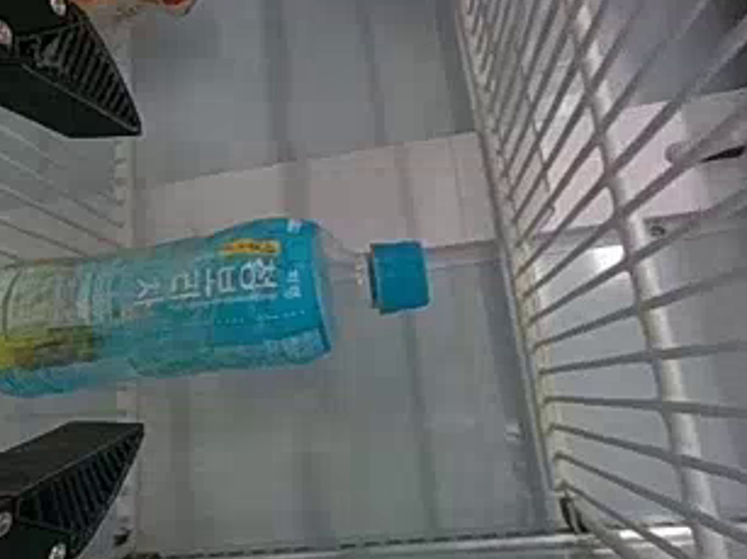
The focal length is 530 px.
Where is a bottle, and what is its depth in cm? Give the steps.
Pixel: (208, 305)
Endpoints: (188, 238), (204, 371)
Size in the image = √((204 - 188)² + (371 - 238)²) = 134 px
True size ≈ 5.9 cm
Depth = focal length · true size / size in the image = 530 · 5.9 / 134 = 23.3 cm
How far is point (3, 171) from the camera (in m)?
0.43
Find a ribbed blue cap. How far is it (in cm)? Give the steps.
Pixel: (397, 270)
Endpoints: (396, 244), (402, 310)
Size in the image = √((402 - 396)² + (310 - 244)²) = 66 px
True size ≈ 2.8 cm
Depth = focal length · true size / size in the image = 530 · 2.8 / 66 = 22.5 cm
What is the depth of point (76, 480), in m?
0.13
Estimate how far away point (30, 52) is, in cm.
12.6
